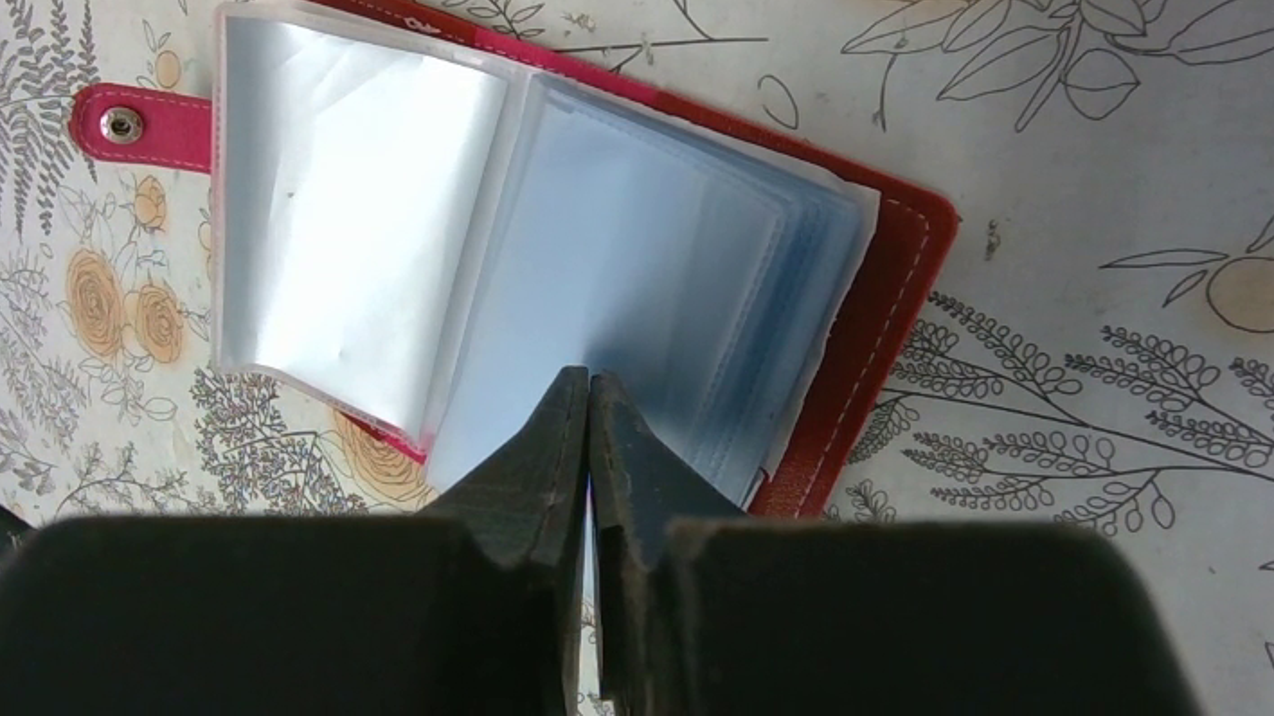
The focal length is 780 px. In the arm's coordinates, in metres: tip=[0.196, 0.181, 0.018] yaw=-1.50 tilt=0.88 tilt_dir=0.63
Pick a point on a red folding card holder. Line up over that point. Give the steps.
Red folding card holder: pixel (918, 216)
Where the gripper would land: (627, 372)
Gap right in the image ≈ 0.055 m
Gap up in the image ≈ 0.034 m
Image right, in the arm's axes = (cos(yaw), sin(yaw)) = (cos(-1.50), sin(-1.50)) = (0.071, -0.997)
Image up, in the arm's axes = (-sin(yaw), cos(yaw)) = (0.997, 0.071)
Move = gap right × image right + gap up × image up = 0.055 × (0.071, -0.997) + 0.034 × (0.997, 0.071) = (0.038, -0.052) m
Goal = tip + move = (0.196, 0.181) + (0.038, -0.052) = (0.234, 0.129) m
Distance to move = √(0.038² + (-0.052)²) = 0.064 m
Lined up already (within 0.02 m)? 0.064 ≥ 0.02, so no
